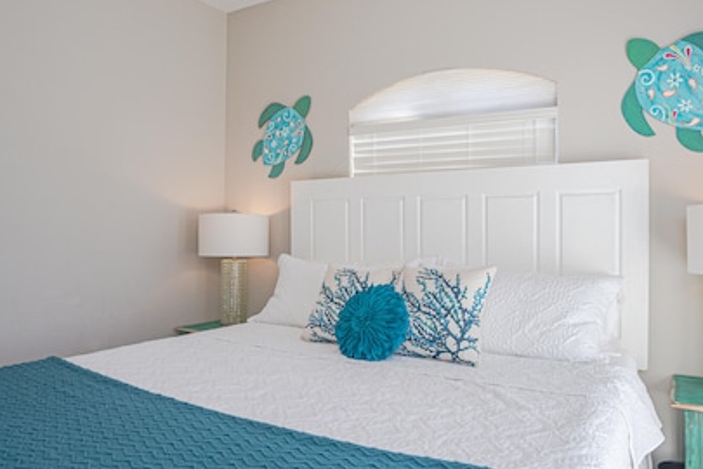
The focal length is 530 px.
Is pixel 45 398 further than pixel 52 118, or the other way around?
pixel 52 118

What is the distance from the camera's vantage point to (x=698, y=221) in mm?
1922

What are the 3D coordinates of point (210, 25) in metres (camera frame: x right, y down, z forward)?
(-0.98, -1.47, 3.72)

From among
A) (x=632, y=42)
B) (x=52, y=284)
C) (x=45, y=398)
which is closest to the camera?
(x=45, y=398)

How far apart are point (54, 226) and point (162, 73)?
119cm

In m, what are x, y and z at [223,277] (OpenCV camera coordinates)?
(-0.82, 0.27, 3.40)

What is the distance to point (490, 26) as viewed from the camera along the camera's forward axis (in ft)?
8.93

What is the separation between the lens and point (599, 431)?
1305 mm

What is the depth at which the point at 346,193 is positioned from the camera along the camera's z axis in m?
3.13

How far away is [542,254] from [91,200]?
8.05 ft

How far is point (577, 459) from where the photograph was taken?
3.74ft

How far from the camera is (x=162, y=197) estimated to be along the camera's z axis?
11.2 feet

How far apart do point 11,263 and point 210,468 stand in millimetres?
2116

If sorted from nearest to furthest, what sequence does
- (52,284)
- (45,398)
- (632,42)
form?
(45,398), (632,42), (52,284)

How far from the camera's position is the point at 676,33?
7.37ft

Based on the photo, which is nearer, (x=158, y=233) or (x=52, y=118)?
(x=52, y=118)

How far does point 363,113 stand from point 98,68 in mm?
1543

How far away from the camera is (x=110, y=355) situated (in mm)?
2183

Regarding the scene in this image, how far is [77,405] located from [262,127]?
2448 mm

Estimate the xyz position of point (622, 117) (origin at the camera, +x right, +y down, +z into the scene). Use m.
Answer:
(1.25, -0.54, 2.36)

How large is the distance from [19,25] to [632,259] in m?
3.16

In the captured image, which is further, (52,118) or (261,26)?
(261,26)

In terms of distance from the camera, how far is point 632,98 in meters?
2.33
